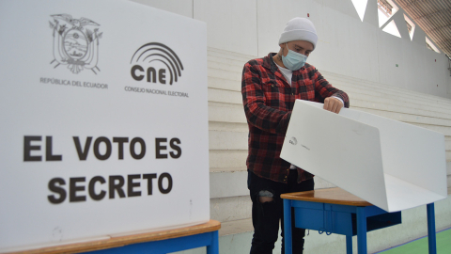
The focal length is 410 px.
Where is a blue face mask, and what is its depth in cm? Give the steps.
Pixel: (293, 60)
Edge pixels: (282, 56), (304, 63)
Size in pixels = √((304 - 282)² + (63 - 56)²) = 23 px
Physical size ≈ 13.8 cm
Distance from the camera = focal length × physical size / size in pixels = 410 × 13.8 / 23 = 246.0 cm
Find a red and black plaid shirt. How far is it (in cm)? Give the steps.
Pixel: (277, 112)
Edge pixels: (262, 177), (274, 54)
Size in pixels = √((274 - 262)² + (177 - 54)²) = 124 px
Physical size ≈ 69.7 cm
Distance from the camera = focal length × physical size / size in pixels = 410 × 69.7 / 124 = 230.5 cm
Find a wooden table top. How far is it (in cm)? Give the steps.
Pixel: (327, 197)
Edge pixels: (282, 194), (372, 204)
Size in pixels = √((372 - 282)² + (204 - 194)²) = 91 px
Physical size ≈ 48.8 cm
Distance from the camera = focal length × physical size / size in pixels = 410 × 48.8 / 91 = 219.9 cm
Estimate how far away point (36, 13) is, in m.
1.35
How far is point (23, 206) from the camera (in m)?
1.29
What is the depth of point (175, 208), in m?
1.50
